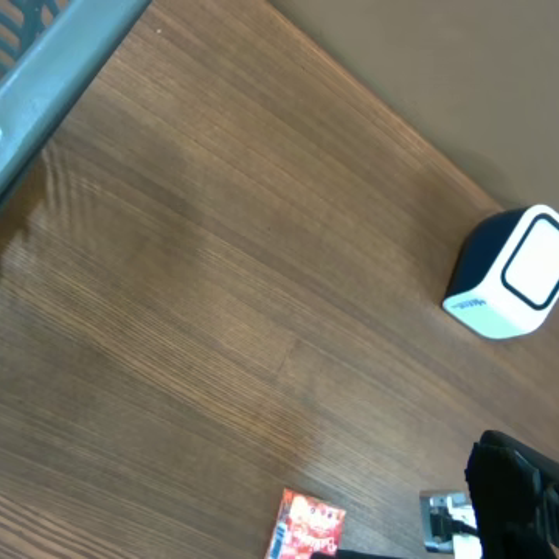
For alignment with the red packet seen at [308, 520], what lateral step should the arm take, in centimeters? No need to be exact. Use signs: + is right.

+7

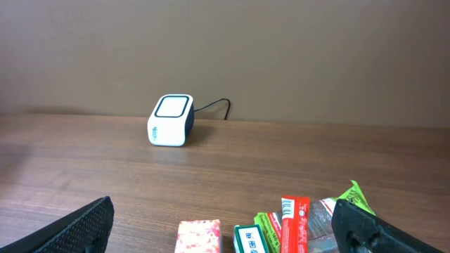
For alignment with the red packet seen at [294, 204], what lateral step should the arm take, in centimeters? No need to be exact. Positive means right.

+9

